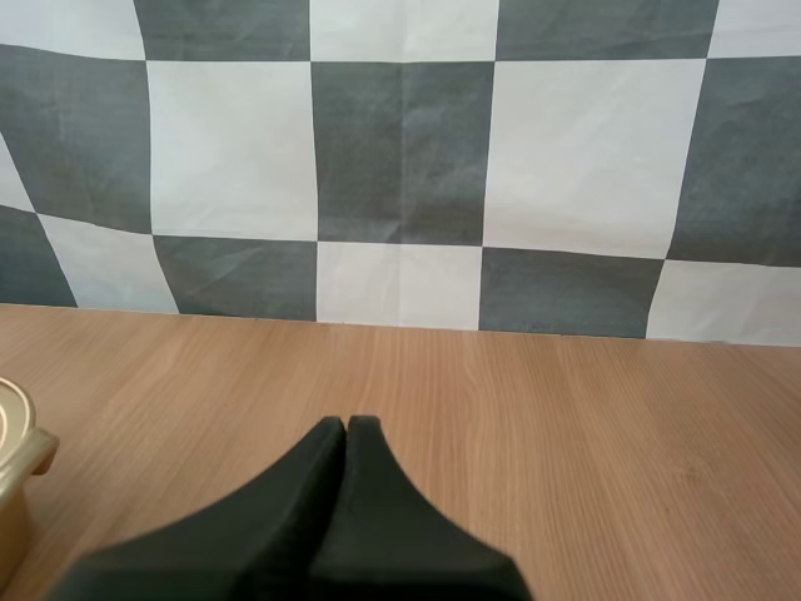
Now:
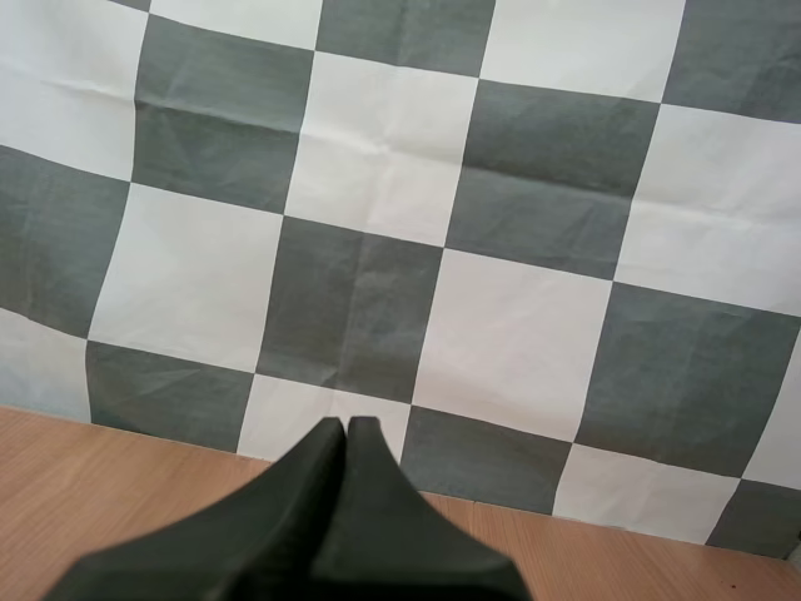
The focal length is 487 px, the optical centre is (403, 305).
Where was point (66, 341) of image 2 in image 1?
[135, 240]
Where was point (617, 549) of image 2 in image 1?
[721, 361]
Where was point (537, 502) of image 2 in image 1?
[629, 327]
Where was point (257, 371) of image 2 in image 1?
[319, 238]
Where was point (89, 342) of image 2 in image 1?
[155, 237]
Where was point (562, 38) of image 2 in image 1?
out of view
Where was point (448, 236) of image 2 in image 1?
[498, 45]
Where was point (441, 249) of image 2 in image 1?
[492, 64]
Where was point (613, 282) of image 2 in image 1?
[708, 59]
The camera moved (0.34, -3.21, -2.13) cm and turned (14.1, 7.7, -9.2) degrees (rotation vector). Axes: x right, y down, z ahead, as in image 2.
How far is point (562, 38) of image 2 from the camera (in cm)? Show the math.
In image 1: out of view, so can't triangulate
Estimated depth ≈ 41.9 cm
